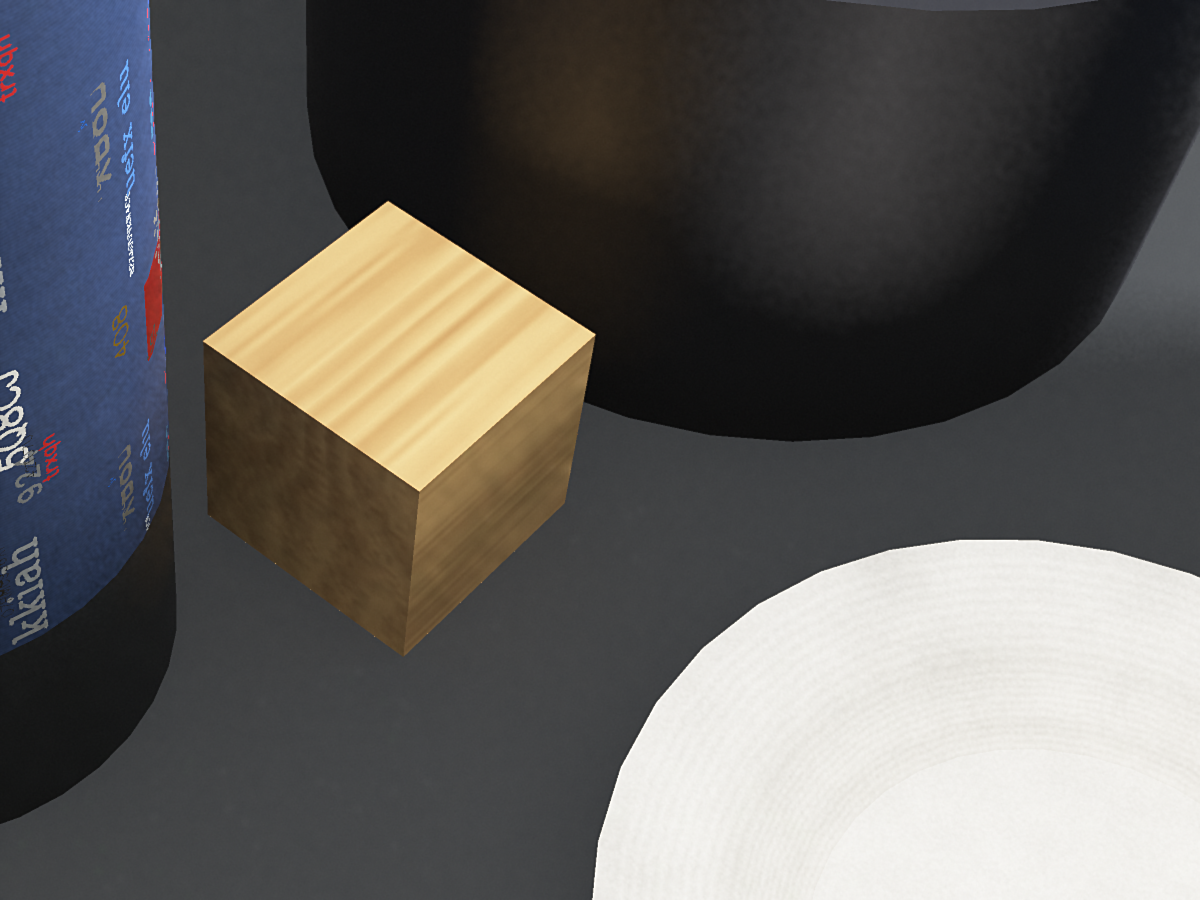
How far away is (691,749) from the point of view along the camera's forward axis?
30.0cm

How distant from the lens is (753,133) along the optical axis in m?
0.304

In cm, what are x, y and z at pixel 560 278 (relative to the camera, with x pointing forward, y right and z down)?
(33.8, -0.6, -2.8)

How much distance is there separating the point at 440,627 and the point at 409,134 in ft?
0.265

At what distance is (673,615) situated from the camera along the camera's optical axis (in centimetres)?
33.2

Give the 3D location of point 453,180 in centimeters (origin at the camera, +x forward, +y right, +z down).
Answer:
(33.8, -2.4, -4.4)

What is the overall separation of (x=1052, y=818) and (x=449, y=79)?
0.145 m

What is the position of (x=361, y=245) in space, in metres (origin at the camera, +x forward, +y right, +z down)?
(0.319, -0.036, -0.031)

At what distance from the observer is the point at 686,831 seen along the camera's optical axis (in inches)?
11.51

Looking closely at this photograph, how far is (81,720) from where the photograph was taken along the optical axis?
0.950 ft

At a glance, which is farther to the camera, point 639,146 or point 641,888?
point 639,146

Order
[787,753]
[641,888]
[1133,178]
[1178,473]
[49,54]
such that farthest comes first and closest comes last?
[1178,473]
[1133,178]
[787,753]
[641,888]
[49,54]

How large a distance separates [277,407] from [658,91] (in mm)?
71

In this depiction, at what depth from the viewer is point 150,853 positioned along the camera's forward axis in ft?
0.965

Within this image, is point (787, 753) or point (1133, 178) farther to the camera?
point (1133, 178)

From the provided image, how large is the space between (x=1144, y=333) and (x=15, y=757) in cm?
21.7

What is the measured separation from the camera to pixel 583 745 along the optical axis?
1.032 feet

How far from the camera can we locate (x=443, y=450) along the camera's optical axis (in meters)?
0.295

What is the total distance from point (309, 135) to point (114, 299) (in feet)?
0.518

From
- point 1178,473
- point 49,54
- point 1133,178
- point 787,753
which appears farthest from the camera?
point 1178,473

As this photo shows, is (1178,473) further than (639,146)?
Yes

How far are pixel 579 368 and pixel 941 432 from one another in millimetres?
81

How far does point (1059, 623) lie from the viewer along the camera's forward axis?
1.067 feet
